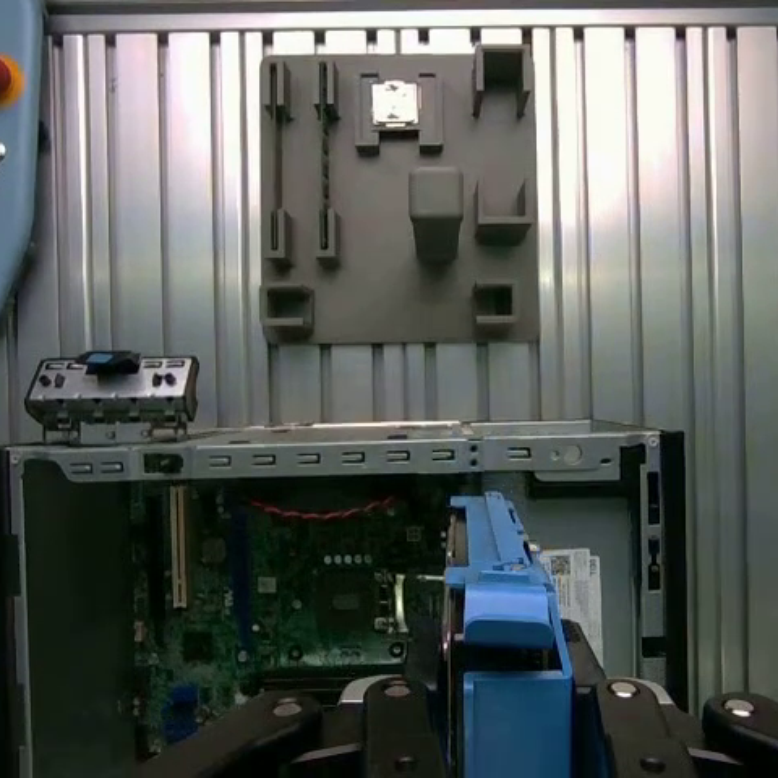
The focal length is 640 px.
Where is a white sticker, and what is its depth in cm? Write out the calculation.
Location: (572, 568)
Edges: (566, 549), (602, 646)
Apparent size = √((602 - 566)² + (646 - 549)²) = 103 px
Physical size ≈ 5.4 cm
Depth = focal length × physical size / apparent size = 640 × 5.4 / 103 = 33.6 cm
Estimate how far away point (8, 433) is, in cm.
48.2
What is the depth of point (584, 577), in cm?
33.2
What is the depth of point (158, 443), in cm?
34.1
